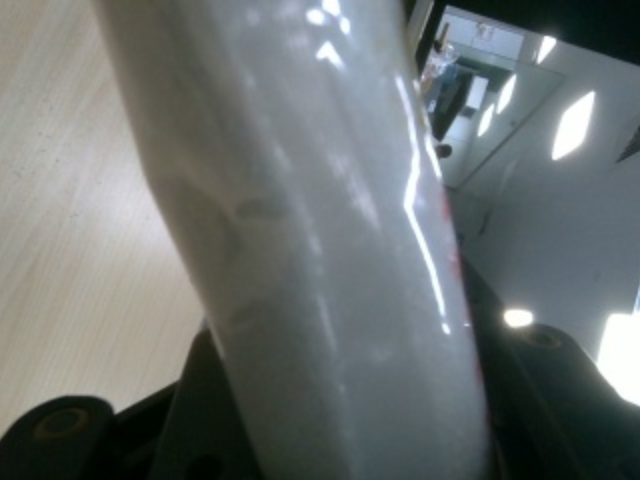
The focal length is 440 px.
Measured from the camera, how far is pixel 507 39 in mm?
3009

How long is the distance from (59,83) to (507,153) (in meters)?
3.234

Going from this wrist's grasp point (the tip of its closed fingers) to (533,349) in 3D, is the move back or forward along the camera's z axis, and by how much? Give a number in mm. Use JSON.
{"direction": "back", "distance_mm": 44}

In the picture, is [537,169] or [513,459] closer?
[513,459]

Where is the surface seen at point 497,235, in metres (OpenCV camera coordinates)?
(1.262, -0.036, 3.104)

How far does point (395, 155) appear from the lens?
64mm

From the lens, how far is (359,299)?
0.063m

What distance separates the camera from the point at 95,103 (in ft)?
0.807

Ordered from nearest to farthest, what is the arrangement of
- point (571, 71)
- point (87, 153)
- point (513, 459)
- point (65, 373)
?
point (513, 459) → point (87, 153) → point (65, 373) → point (571, 71)

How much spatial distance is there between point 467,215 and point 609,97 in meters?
1.123

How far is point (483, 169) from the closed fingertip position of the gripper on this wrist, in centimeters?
326.6

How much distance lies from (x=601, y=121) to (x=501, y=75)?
29.21 inches

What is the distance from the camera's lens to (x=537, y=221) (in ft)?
9.381

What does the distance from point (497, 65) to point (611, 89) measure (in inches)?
29.10

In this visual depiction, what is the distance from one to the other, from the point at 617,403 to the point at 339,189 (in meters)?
0.048

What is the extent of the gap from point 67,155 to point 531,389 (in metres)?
0.253

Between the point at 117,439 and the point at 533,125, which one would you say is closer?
the point at 117,439

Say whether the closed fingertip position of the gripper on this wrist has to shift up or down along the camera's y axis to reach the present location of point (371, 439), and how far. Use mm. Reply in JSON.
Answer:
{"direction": "down", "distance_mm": 22}

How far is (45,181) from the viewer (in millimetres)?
228

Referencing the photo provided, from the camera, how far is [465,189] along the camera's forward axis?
3.179 m

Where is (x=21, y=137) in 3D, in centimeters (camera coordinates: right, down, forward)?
(-14.1, -4.8, 20.2)

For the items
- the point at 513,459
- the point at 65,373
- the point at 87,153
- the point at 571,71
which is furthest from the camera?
the point at 571,71

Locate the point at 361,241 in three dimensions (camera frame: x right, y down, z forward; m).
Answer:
(0.006, 0.000, 0.062)

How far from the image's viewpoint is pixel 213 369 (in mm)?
72

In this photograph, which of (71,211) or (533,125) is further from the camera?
(533,125)

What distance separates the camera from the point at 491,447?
0.206 feet

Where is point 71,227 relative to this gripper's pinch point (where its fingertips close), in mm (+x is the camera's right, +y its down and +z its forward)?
(-159, -14, 148)
